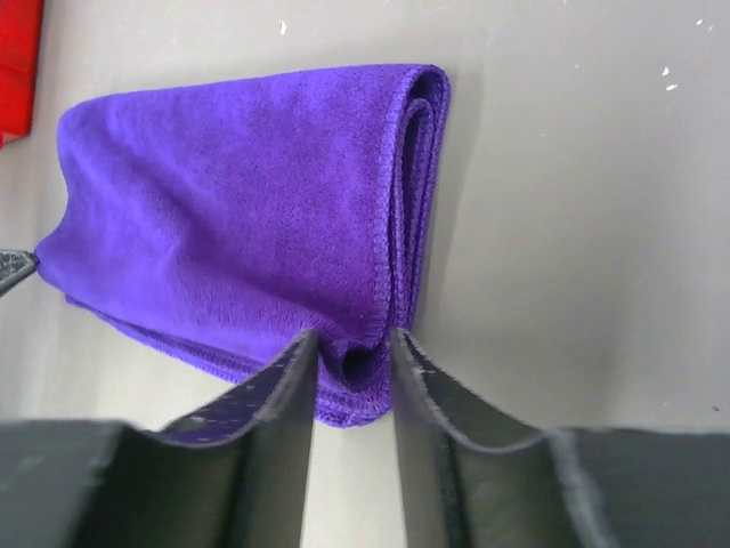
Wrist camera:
closest to lens, the point at <165, 396> or the point at <668, 257>: the point at <668, 257>
the point at <388, 30> depth estimate: 19cm
the point at <329, 362> to the point at <390, 74> straight line: 11cm
viewer distance to the point at <390, 74>: 17cm
Distance (the point at <564, 30>, the point at <668, 257>): 8cm
distance from the point at <446, 289> to the point at <165, 396>: 19cm
